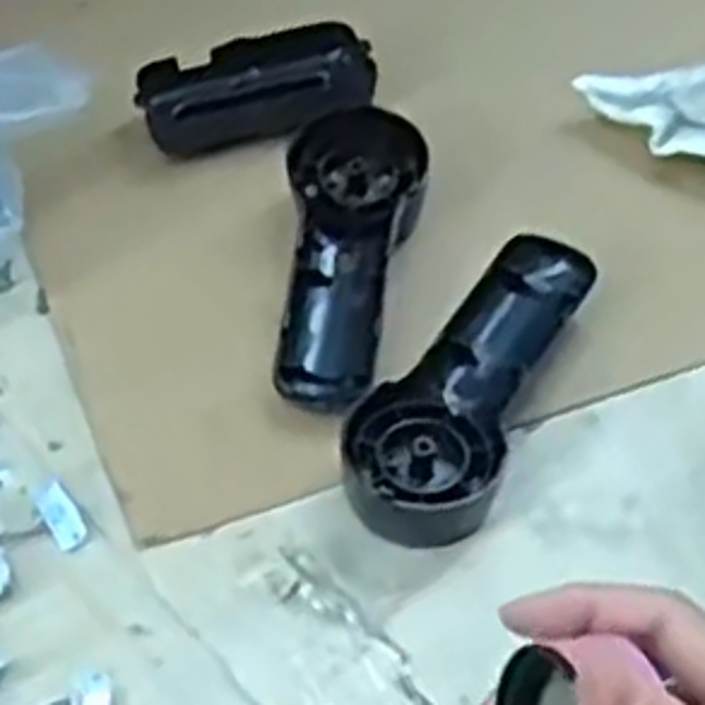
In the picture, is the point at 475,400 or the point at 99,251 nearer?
the point at 475,400

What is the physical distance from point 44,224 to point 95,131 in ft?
0.244

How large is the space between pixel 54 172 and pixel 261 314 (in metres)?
0.147

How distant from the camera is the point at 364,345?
0.568 meters

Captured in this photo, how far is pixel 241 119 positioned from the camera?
0.664 meters

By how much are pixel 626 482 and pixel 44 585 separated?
225mm

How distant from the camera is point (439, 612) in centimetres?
49.9

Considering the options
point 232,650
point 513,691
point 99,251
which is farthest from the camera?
point 99,251

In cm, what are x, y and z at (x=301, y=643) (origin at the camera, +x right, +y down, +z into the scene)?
(-1.8, 10.4, 48.9)

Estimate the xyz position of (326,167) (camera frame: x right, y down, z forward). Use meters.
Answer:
(-0.012, -0.081, 0.626)

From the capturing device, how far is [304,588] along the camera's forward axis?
50.0 centimetres

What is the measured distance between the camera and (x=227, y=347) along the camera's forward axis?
58.1 cm

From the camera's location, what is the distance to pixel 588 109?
0.672 metres

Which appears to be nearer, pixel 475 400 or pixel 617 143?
pixel 475 400

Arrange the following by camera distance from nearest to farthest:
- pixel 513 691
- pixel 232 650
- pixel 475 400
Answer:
1. pixel 513 691
2. pixel 232 650
3. pixel 475 400

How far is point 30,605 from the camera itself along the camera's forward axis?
1.654ft

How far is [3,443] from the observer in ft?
1.811

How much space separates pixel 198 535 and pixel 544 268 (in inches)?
7.22

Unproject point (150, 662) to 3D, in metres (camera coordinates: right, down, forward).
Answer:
(-0.072, 0.111, 0.486)

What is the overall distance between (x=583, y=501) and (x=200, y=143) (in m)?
0.256

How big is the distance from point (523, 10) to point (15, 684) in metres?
0.465

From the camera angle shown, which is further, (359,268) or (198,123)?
(198,123)

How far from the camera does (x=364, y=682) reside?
0.478 metres
